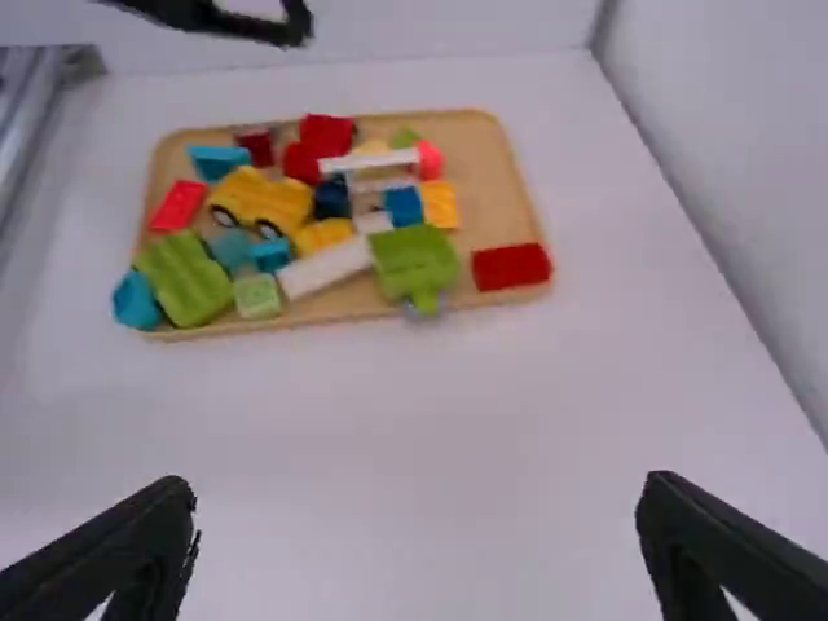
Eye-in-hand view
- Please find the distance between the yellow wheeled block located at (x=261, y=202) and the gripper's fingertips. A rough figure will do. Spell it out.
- Forty-four centimetres
